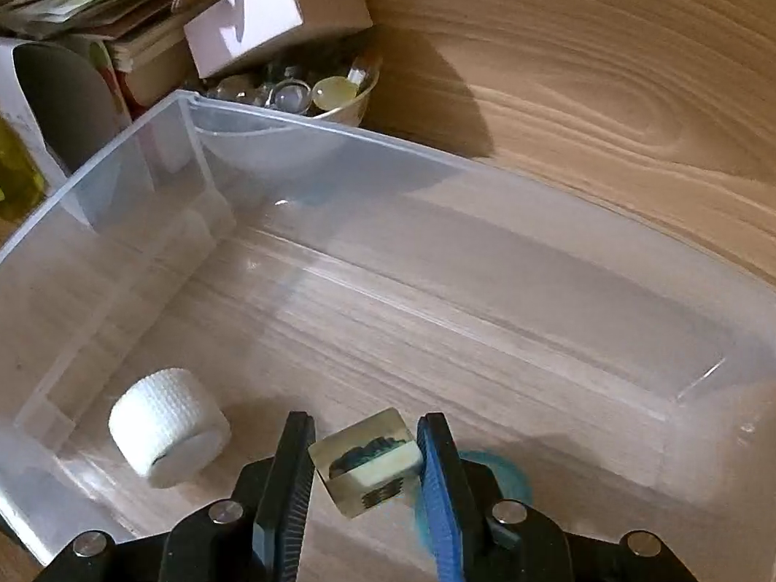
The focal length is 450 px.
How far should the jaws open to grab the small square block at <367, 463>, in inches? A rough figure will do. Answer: I'd say 1 inch.
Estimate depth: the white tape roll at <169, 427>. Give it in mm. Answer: About 127 millimeters.
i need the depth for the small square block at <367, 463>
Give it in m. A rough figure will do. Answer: It's 0.11 meters away.
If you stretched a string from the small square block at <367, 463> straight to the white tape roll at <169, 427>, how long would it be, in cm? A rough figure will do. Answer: Straight line: 6 centimeters.
